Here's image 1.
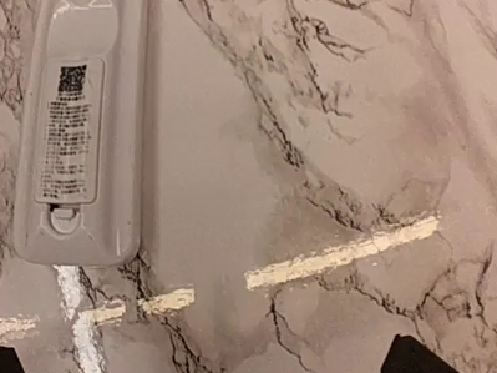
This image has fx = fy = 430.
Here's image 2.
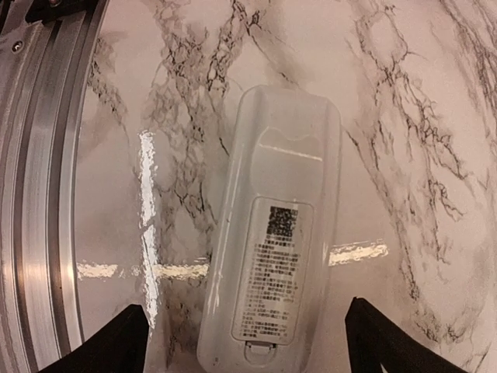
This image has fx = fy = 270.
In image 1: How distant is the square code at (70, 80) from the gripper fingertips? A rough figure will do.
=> around 0.11 meters
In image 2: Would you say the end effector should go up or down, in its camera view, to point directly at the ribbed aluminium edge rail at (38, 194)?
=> up
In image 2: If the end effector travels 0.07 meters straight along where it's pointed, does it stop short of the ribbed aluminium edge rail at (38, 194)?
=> no
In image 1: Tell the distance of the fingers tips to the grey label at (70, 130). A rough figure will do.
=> around 0.10 meters
